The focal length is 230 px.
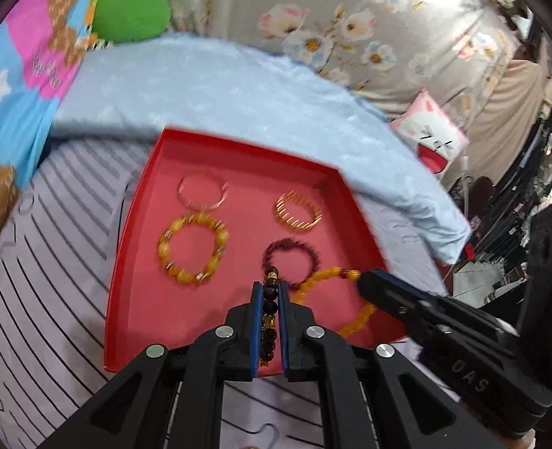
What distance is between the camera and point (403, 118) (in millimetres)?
895

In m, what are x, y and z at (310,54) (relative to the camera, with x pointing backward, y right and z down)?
(-0.810, 0.160, -0.770)

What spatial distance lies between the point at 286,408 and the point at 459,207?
1572 millimetres

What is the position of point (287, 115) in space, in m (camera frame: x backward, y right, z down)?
(-0.408, 0.023, -0.213)

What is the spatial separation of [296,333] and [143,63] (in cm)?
57.0

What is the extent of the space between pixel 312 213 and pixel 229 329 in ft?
0.76

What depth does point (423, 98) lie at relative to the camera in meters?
0.84

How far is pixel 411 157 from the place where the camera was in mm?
789

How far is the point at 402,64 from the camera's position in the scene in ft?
2.55

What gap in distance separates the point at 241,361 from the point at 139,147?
282mm

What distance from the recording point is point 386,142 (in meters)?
0.69

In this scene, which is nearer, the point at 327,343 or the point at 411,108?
the point at 327,343

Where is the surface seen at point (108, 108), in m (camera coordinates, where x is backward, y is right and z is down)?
(-0.210, -0.221, -0.157)

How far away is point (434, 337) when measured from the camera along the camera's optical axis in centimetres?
6.9

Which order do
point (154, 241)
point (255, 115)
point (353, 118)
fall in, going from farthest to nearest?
point (353, 118) > point (255, 115) > point (154, 241)

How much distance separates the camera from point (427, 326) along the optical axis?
0.08 metres

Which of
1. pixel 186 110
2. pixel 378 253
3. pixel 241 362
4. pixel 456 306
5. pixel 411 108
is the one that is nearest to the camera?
pixel 241 362

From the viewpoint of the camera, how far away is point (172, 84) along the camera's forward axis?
0.32m

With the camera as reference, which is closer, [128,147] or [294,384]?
[294,384]

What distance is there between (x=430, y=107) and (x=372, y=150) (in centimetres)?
71.7

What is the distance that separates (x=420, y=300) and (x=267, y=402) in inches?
5.23

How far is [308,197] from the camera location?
1.030 ft

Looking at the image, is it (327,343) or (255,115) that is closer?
(327,343)
